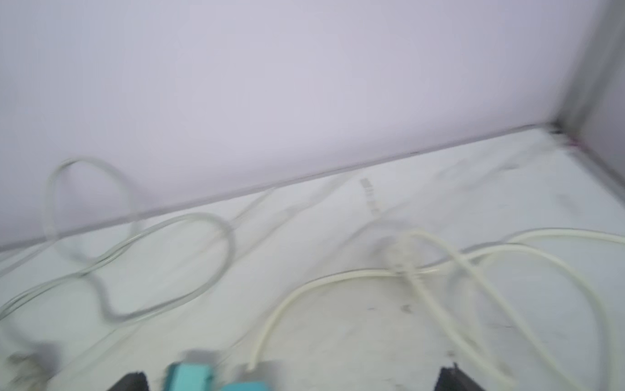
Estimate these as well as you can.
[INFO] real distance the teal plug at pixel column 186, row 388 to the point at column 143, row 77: 34.7 centimeters
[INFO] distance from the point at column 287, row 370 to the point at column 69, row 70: 42.3 centimeters
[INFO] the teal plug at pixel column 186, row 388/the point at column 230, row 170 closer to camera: the teal plug at pixel column 186, row 388
